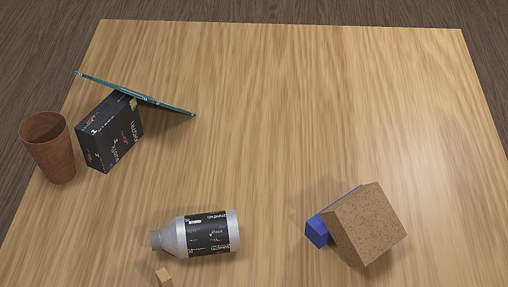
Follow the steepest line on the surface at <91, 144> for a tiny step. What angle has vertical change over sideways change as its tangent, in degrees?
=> 90 deg
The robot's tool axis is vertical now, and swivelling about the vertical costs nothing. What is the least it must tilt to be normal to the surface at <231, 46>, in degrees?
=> 0 deg
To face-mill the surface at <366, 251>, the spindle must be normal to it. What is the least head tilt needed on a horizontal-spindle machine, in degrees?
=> 53 deg
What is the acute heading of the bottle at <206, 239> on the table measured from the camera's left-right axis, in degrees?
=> 9 deg
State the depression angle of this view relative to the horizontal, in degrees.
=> 47 deg
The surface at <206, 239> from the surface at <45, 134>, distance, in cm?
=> 34.3 centimetres
